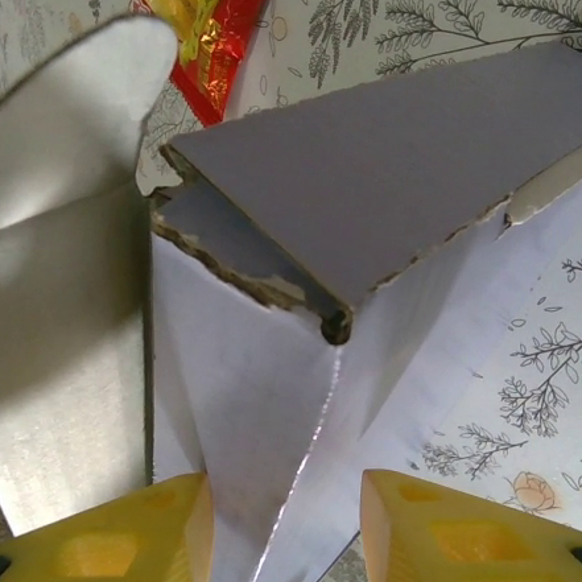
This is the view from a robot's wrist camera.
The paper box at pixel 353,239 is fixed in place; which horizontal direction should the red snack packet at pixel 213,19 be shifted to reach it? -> right
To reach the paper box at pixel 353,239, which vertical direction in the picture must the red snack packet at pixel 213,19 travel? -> down
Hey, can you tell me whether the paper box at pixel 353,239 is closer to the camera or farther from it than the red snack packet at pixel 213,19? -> closer
